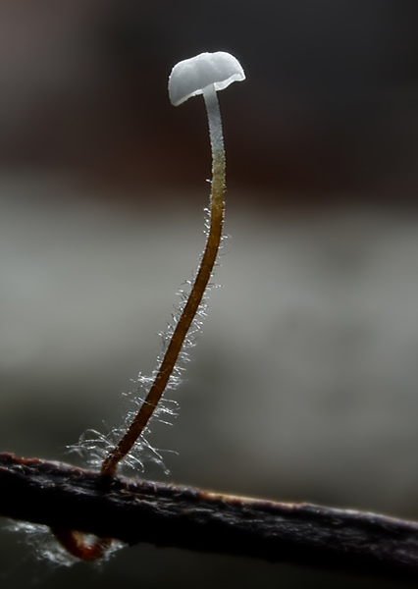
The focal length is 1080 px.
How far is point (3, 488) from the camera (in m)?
0.048
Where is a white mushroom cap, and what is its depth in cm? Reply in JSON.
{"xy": [203, 75], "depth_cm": 4.8}
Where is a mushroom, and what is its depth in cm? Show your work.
Pixel: (182, 90)
Endpoints: (103, 554), (229, 55)
Apparent span = sqrt((229 - 103)^2 + (554 - 55)^2) = 515 px
Actual span ≈ 2.3 cm
Distance = focal length * actual span / apparent span = 1080 * 2.3 / 515 = 4.8 cm
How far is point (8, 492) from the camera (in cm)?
4.8
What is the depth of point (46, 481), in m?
0.049
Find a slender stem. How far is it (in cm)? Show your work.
Pixel: (192, 294)
Endpoints: (110, 474), (213, 88)
Apparent span = sqrt((213 - 110)^2 + (474 - 88)^2) = 400 px
Actual span ≈ 1.8 cm
Distance = focal length * actual span / apparent span = 1080 * 1.8 / 400 = 4.9 cm
